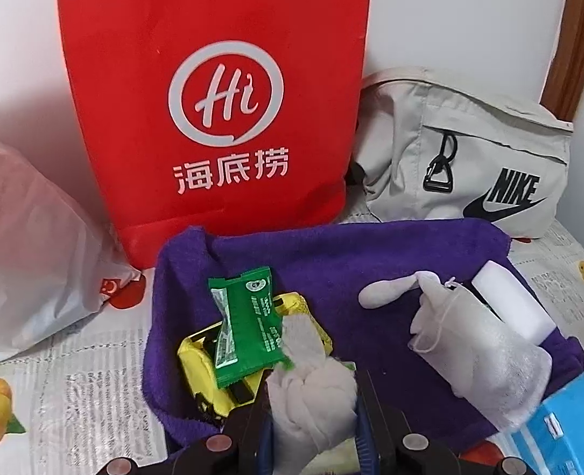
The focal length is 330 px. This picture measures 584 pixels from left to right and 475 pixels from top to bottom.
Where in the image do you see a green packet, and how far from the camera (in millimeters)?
(247, 326), 207 millimeters

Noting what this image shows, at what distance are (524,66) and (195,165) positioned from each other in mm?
568

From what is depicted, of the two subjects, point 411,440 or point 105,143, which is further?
point 105,143

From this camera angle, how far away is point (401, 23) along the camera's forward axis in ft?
1.110

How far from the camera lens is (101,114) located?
20.1 centimetres

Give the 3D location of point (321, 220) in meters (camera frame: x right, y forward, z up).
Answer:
(0.030, 0.339, 0.018)

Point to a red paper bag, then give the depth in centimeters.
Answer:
(223, 100), 22.8 centimeters

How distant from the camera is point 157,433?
0.187 m

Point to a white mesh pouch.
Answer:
[481, 358]

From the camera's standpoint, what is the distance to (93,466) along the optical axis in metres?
0.160

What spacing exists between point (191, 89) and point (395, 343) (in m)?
0.250

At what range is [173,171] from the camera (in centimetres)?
25.2

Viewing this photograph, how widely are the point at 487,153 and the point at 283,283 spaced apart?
0.251m

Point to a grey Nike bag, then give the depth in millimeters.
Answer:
(470, 153), 301 millimeters

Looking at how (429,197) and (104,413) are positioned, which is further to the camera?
(429,197)

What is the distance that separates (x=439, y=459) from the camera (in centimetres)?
5.8

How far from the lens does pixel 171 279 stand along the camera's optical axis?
257mm

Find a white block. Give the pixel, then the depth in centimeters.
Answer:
(513, 299), 22.9 centimeters

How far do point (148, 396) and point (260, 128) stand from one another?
0.208m

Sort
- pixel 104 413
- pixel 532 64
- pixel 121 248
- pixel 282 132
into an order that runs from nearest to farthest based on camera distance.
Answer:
pixel 104 413
pixel 282 132
pixel 121 248
pixel 532 64

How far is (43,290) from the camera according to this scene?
20.3 centimetres

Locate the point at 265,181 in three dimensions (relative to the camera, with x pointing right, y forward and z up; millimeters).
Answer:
(-23, 286, 49)

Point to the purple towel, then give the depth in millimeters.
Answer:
(373,256), 313 millimeters
